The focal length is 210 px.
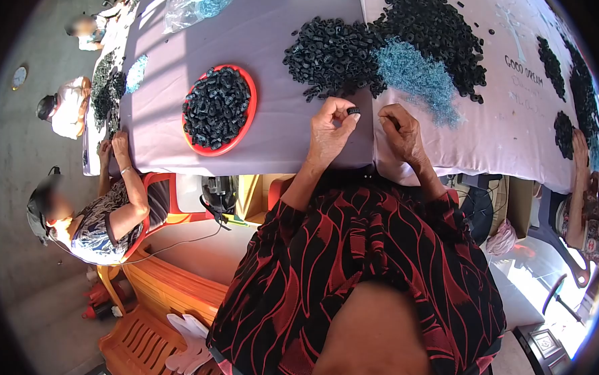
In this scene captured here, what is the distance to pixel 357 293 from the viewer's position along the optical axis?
16.9 cm

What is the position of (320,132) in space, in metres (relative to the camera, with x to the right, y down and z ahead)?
(0.032, -0.086, 0.311)

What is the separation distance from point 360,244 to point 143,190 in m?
0.761

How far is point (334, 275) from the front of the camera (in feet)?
0.656

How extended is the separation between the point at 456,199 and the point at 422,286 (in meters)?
0.322

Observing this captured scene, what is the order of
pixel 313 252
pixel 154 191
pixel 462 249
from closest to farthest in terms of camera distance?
pixel 313 252 → pixel 462 249 → pixel 154 191

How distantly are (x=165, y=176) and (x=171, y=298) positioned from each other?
0.783 m

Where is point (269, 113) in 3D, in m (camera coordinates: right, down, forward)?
(-0.065, -0.162, 0.427)

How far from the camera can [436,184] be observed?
1.074 feet

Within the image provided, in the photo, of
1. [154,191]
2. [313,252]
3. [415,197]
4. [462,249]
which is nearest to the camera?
[313,252]

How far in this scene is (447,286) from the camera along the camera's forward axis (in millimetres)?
168

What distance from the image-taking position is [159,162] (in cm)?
53.1

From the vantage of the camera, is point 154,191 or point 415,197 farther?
point 154,191

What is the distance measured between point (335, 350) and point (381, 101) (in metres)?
0.421

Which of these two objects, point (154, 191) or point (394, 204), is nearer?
point (394, 204)

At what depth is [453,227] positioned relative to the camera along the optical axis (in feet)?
1.003

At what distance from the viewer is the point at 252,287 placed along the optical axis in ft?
0.748

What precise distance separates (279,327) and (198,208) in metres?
1.614

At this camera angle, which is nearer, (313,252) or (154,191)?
(313,252)

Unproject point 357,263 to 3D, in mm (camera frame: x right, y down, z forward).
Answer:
(62, 81, 205)

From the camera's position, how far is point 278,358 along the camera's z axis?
0.134m

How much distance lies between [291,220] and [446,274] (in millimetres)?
269

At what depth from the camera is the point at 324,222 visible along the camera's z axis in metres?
0.275
